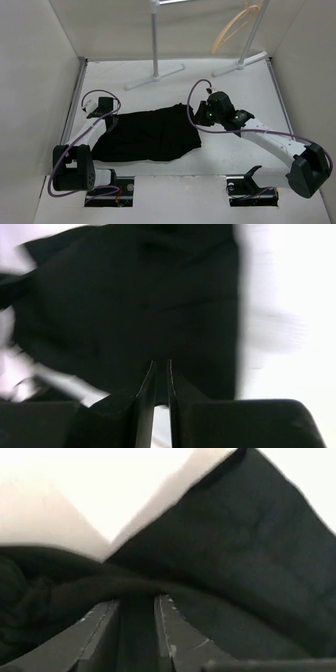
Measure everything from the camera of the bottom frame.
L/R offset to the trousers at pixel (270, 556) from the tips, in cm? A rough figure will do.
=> Probably 6cm to the right.
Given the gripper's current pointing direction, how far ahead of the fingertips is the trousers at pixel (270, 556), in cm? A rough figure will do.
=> 3cm from the fingertips.
